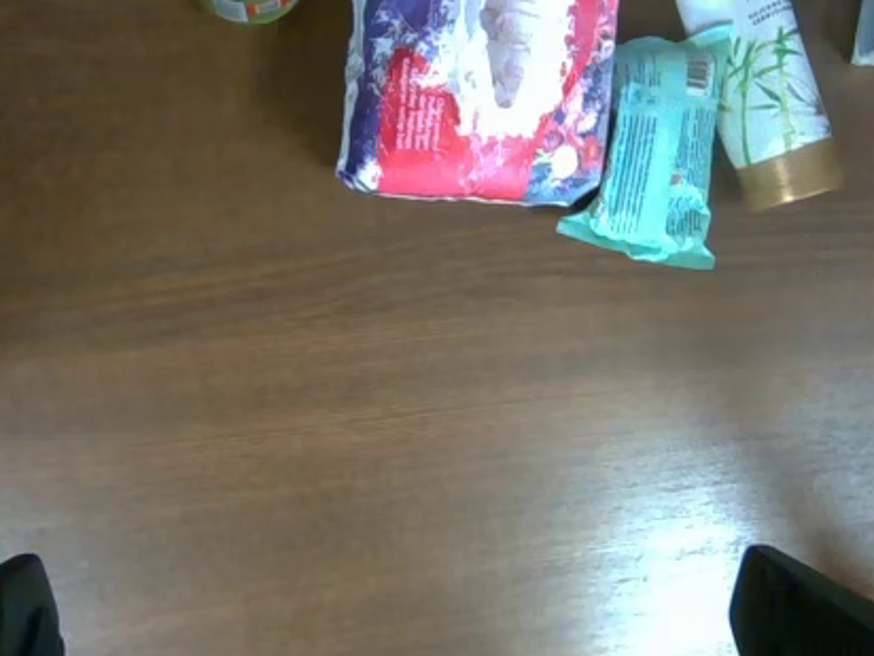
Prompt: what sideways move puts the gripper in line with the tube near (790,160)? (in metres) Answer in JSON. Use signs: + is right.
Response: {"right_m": 0.20}

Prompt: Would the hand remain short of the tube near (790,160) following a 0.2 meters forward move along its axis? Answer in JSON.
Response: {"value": true}

